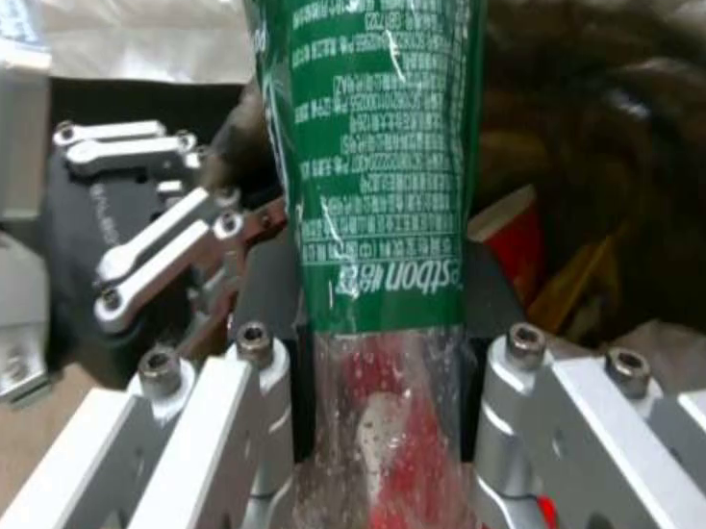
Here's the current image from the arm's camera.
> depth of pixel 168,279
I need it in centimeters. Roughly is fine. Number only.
15
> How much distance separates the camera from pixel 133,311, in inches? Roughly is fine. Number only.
6
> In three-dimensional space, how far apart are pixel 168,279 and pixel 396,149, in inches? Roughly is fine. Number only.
4
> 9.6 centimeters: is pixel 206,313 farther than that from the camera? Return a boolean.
true
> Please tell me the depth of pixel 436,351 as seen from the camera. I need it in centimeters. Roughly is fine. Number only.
9
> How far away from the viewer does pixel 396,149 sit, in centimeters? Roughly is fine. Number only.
9
